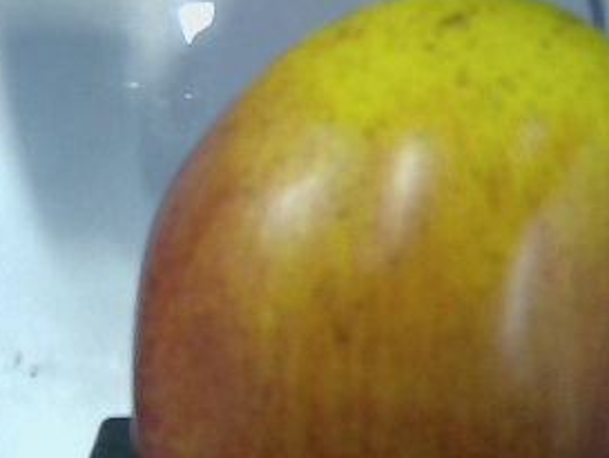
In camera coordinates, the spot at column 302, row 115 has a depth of 0.12 metres.
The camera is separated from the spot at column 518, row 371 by 0.12 metres.
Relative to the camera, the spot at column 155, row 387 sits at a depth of 0.13 metres.
